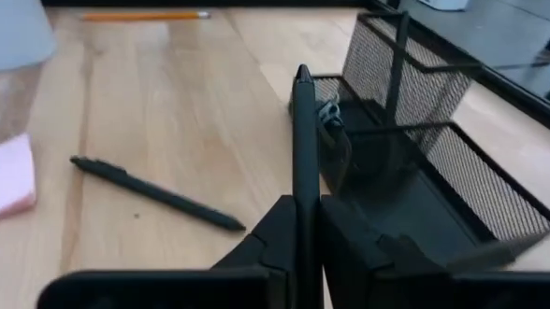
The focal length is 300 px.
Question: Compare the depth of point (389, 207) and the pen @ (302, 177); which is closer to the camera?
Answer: The pen @ (302, 177).

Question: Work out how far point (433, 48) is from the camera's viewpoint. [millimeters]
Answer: Approx. 251 millimeters.

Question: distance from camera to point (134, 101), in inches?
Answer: Approx. 11.8 inches.

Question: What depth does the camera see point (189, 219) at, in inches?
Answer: Approx. 8.3 inches.

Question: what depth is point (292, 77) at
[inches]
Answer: Approx. 14.6 inches.

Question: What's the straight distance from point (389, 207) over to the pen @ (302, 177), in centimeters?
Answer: Approx. 16.1 centimeters.

